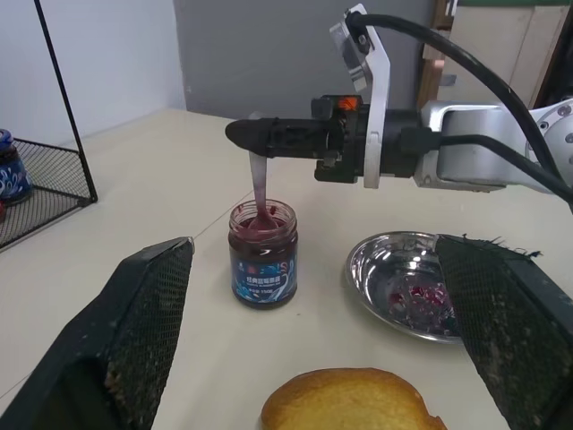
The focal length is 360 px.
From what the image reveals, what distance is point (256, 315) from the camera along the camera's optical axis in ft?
0.949

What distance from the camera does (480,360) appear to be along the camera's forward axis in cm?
7.8

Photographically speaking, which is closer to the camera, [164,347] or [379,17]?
[164,347]

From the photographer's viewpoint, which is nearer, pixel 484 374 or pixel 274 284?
pixel 484 374

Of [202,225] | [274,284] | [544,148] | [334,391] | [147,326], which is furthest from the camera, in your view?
[202,225]

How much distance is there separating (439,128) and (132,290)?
203 millimetres

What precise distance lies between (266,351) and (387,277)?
12.9 cm

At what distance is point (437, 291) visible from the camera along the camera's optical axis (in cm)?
30.3

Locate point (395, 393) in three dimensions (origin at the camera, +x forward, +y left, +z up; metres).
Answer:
(0.207, -0.065, -0.103)

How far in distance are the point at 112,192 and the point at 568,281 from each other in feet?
1.711

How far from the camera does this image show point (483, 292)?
0.076 m

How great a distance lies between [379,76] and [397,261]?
18.4 cm

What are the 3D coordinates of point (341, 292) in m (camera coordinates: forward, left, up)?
(0.311, -0.050, -0.064)

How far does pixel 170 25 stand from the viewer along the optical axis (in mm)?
818

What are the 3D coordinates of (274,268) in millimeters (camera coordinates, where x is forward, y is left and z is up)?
(268, 8, -37)

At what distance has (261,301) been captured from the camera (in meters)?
0.286

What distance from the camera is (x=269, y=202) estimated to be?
11.16 inches

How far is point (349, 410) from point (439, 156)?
160 millimetres

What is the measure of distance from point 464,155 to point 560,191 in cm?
5.2

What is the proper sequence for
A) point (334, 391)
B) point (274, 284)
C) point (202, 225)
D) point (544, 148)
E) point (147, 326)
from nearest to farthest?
point (147, 326) < point (544, 148) < point (334, 391) < point (274, 284) < point (202, 225)

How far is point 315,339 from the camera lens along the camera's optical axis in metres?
0.269

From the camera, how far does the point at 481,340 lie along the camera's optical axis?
7.8cm

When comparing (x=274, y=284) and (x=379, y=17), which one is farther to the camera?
(x=274, y=284)
